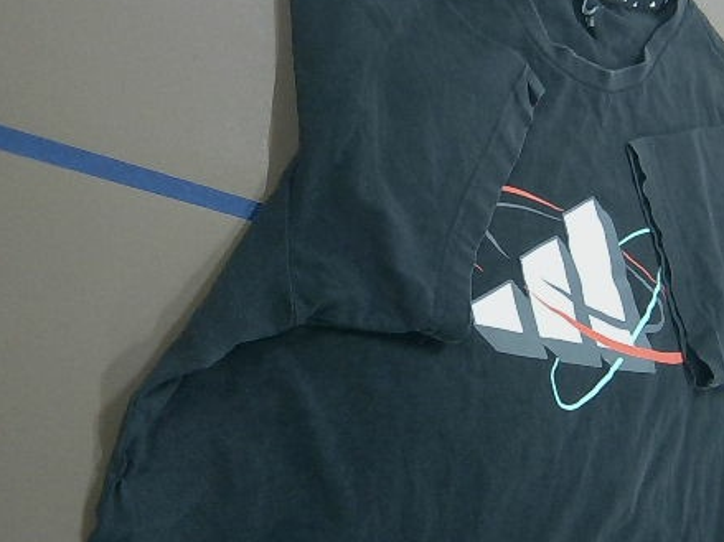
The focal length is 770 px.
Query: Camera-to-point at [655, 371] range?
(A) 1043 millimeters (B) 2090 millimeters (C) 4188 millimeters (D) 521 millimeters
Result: D
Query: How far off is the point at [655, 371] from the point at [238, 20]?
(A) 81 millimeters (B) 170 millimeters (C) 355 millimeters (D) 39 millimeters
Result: C
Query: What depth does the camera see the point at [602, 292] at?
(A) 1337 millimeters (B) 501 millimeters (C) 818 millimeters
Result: B
